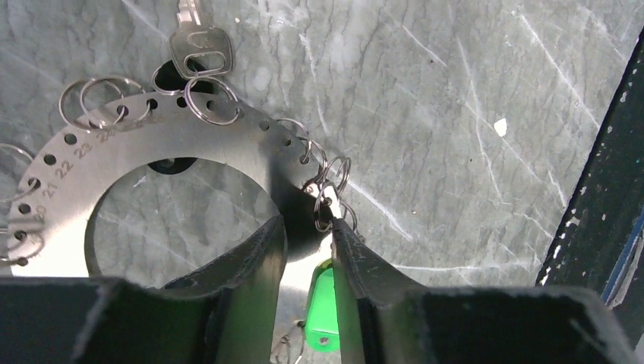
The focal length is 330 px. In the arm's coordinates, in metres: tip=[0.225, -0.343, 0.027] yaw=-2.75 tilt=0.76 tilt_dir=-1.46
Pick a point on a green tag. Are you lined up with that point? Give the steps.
Green tag: pixel (320, 324)
Going straight down, the gripper lands at: (304, 218)
Error right in the image ~ 0.007 m
Error up in the image ~ -0.054 m
Image right, in the arm's axes = (cos(yaw), sin(yaw)) = (cos(-2.75), sin(-2.75)) = (-0.924, -0.382)
Image up, in the arm's axes = (-sin(yaw), cos(yaw)) = (0.382, -0.924)
Move = error right * image right + error up * image up = 0.007 * (-0.924, -0.382) + (-0.054) * (0.382, -0.924) = (-0.027, 0.047) m
New position = tip + move = (0.225, -0.343) + (-0.027, 0.047) = (0.198, -0.296) m
Distance to move = sqrt((-0.027)**2 + 0.047**2) = 0.054 m
Lined up (within 0.02 m)? 0.054 >= 0.02, so no
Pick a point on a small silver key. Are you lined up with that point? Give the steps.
Small silver key: pixel (197, 41)
Going straight down, the gripper lands at: (304, 218)
Error right in the image ~ -0.045 m
Error up in the image ~ 0.077 m
Image right, in the arm's axes = (cos(yaw), sin(yaw)) = (cos(-2.75), sin(-2.75)) = (-0.924, -0.382)
Image up, in the arm's axes = (-sin(yaw), cos(yaw)) = (0.382, -0.924)
Move = error right * image right + error up * image up = -0.045 * (-0.924, -0.382) + 0.077 * (0.382, -0.924) = (0.071, -0.054) m
New position = tip + move = (0.225, -0.343) + (0.071, -0.054) = (0.296, -0.397) m
Distance to move = sqrt(0.071**2 + (-0.054)**2) = 0.089 m
Lined up (within 0.02 m)? 0.089 >= 0.02, so no
